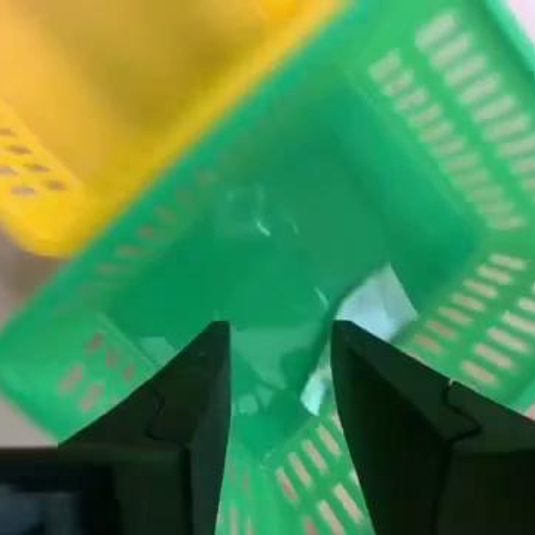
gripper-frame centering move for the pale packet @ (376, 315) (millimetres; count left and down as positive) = (-38, 26)
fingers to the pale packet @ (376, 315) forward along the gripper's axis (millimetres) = 66
